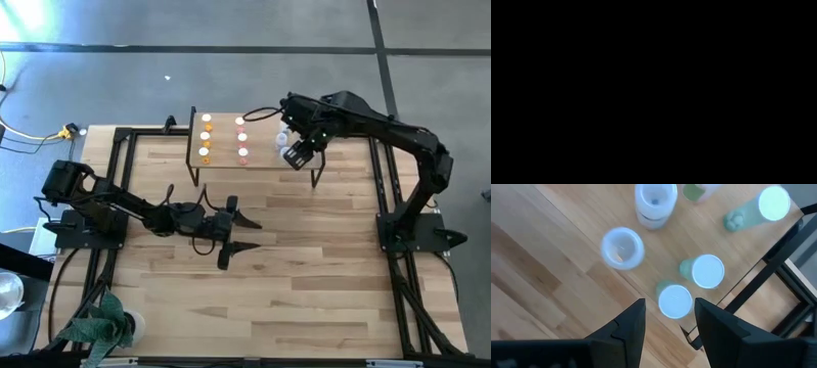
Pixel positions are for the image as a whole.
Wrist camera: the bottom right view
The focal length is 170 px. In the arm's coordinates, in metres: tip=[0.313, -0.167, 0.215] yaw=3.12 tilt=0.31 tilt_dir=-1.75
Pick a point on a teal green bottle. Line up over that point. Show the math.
Teal green bottle: pixel (674, 301)
Going straight down, the gripper lands at: (669, 298)
Gap right in the picture ≈ 0.004 m
Gap up in the picture ≈ -0.002 m
Picture right, in the arm's axes = (cos(yaw), sin(yaw)) = (cos(3.12), sin(3.12)) = (-1.000, 0.022)
Picture up, in the arm's axes = (-sin(yaw), cos(yaw)) = (-0.022, -1.000)
Move = gap right × picture right + gap up × picture up = 0.004 × (-1.000, 0.022) + (-0.002) × (-0.022, -1.000) = (-0.004, 0.002) m
Goal = tip + move = (0.313, -0.167) + (-0.004, 0.002) = (0.309, -0.165) m
Distance to move = √((-0.004)² + 0.002²) = 0.004 m
Lined up before moving (within 0.02 m)? 0.004 < 0.02, so yes
